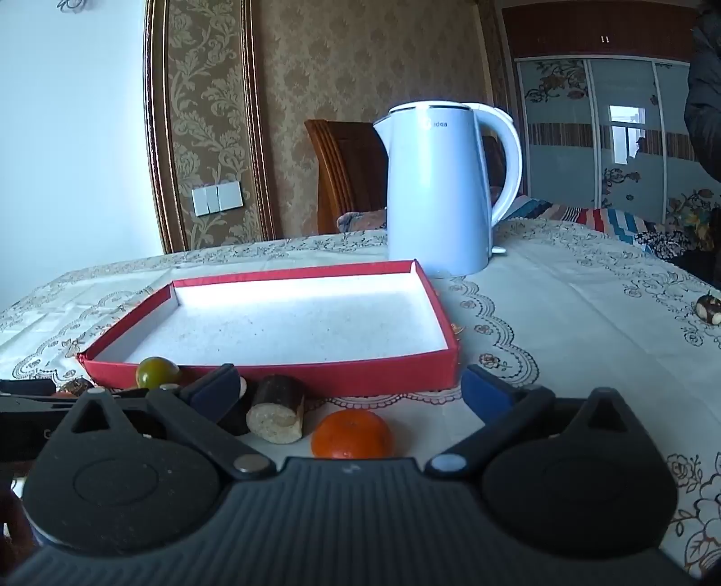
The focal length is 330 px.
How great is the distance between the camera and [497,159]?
7.699 ft

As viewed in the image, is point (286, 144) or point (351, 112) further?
point (351, 112)

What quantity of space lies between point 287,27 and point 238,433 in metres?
1.485

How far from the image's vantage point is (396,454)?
17.3 centimetres

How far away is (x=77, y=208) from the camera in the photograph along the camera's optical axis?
797 millimetres

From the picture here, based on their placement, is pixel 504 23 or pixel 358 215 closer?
pixel 358 215

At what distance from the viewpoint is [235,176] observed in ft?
3.505

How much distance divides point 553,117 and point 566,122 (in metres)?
0.161

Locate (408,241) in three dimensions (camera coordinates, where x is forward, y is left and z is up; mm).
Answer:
(446, -80, 58)

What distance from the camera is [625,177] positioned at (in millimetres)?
2313

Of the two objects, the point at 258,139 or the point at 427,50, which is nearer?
the point at 258,139

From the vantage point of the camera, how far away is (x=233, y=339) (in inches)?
12.37

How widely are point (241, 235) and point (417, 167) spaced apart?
0.858 m

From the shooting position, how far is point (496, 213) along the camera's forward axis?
441 millimetres

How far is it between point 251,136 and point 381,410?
3.659 ft

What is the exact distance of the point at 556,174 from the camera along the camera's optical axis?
288.3 centimetres

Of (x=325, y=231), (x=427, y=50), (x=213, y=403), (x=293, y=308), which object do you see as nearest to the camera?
(x=213, y=403)

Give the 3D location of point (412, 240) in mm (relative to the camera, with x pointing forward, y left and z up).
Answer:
(442, -84, 59)

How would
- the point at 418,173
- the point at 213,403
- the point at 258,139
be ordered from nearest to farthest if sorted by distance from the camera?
1. the point at 213,403
2. the point at 418,173
3. the point at 258,139

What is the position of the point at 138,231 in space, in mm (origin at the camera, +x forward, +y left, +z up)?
(919, 676, 173)

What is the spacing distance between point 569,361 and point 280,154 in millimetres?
1229

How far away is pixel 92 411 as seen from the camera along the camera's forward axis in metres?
0.065

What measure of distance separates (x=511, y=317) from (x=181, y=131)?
1.054 metres
